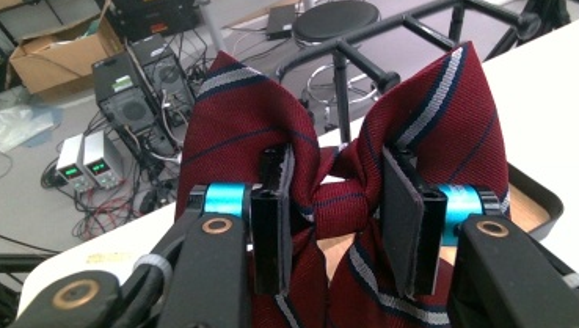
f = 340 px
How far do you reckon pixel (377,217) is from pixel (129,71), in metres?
around 1.470 metres
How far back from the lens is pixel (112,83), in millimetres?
around 1308 millimetres
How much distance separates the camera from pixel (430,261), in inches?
around 2.8 inches
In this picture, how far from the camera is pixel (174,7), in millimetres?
around 2380 millimetres
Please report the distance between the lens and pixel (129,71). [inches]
around 53.3 inches
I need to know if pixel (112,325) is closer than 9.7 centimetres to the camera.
yes
